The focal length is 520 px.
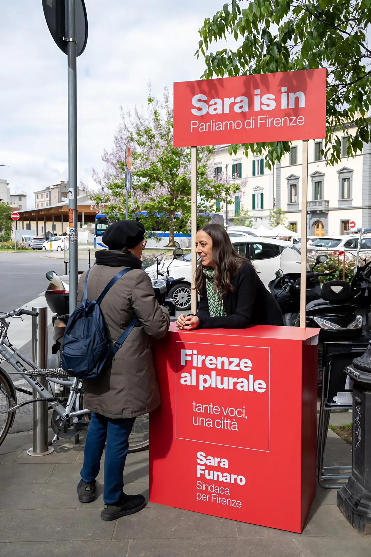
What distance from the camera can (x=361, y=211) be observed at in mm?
46156

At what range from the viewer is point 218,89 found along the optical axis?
3285 millimetres

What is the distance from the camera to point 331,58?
6238 millimetres

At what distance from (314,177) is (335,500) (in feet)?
164

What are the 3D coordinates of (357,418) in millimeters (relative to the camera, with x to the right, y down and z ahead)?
(1006, 821, 3016)

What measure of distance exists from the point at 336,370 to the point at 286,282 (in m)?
3.39

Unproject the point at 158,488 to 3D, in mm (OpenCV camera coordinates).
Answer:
(-167, 1313, 3230)

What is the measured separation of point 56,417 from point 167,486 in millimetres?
1177

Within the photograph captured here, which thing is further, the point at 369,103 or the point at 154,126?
the point at 154,126

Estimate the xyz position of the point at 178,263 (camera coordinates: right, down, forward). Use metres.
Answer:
(-0.17, -0.36, 12.68)

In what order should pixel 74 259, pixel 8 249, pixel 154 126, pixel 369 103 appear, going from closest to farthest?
pixel 74 259 → pixel 369 103 → pixel 154 126 → pixel 8 249

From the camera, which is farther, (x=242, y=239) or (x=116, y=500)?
(x=242, y=239)

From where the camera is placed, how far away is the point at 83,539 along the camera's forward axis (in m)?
2.85

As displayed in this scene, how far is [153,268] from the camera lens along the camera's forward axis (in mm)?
11359

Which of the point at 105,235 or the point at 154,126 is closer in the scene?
the point at 105,235

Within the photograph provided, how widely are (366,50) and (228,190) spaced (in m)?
10.8

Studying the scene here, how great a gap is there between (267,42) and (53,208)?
125 ft

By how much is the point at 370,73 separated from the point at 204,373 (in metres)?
4.80

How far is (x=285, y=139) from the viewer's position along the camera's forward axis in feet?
10.3

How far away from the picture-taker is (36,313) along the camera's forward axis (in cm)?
395

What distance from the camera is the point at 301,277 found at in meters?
3.03

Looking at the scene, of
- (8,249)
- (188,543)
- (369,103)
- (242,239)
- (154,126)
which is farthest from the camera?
(8,249)

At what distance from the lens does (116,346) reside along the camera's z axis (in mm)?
2941
